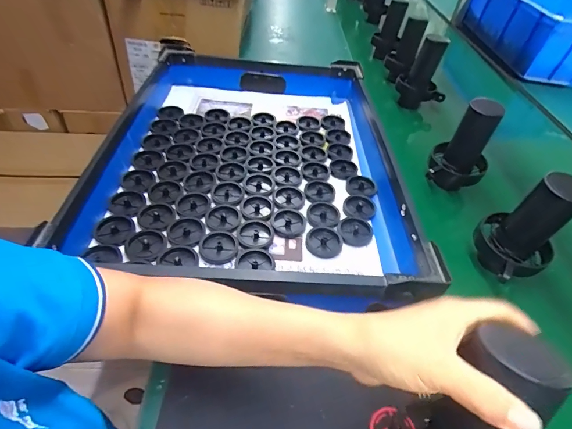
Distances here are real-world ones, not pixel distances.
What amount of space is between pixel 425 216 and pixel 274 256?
13.80 inches

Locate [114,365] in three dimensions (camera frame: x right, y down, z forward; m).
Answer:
(-0.264, 0.233, 0.523)

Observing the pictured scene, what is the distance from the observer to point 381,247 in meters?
0.496

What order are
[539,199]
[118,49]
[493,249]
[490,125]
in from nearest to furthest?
[539,199] < [493,249] < [490,125] < [118,49]

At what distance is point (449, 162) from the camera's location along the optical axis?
2.013ft

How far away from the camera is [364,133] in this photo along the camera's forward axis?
70.2 cm

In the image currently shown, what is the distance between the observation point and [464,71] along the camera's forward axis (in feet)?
4.435

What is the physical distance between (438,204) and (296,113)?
0.351m

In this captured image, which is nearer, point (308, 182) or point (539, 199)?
point (539, 199)

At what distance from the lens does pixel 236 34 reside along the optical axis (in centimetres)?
96.5

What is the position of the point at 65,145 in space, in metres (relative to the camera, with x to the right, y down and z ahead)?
(-0.677, -0.212, 1.038)

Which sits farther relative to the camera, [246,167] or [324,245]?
[246,167]

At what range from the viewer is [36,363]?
214mm

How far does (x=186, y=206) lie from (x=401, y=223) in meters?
0.315

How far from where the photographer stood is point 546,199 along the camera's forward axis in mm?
415

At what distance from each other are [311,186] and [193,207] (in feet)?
0.655

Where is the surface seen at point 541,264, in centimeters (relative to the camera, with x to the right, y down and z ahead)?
(34.7, 6.7, 46.3)

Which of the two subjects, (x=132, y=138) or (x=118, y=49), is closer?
(x=132, y=138)

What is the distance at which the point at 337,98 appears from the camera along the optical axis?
80.4 cm

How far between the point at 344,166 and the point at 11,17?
72.8cm

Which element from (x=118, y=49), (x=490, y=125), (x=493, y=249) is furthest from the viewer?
(x=118, y=49)

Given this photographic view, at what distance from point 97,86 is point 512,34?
123.6 cm

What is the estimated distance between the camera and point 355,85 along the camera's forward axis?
2.528ft
